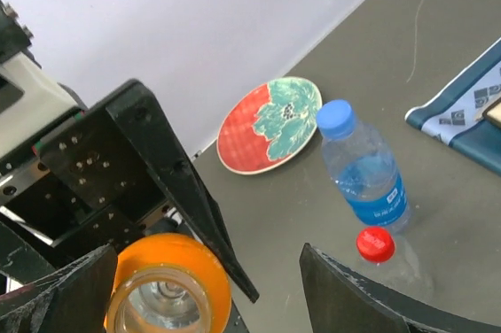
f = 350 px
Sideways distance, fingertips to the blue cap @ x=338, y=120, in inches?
Roughly 4.3 in right.
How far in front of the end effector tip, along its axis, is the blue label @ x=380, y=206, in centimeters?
Still 16.3 cm.
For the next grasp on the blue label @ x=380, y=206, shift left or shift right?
Looks like right.
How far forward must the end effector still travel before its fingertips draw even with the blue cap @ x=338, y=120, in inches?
About 6.7 in.
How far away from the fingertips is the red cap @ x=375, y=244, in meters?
About 0.202 m.
